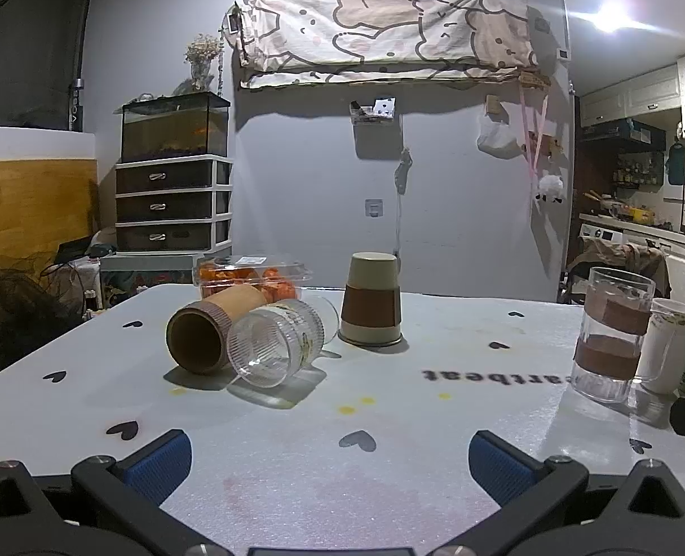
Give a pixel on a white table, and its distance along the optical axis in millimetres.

388,488, 246 mm

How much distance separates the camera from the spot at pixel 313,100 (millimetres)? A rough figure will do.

It's 1268 mm away.

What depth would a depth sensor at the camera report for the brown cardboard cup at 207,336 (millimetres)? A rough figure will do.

411 mm from the camera.

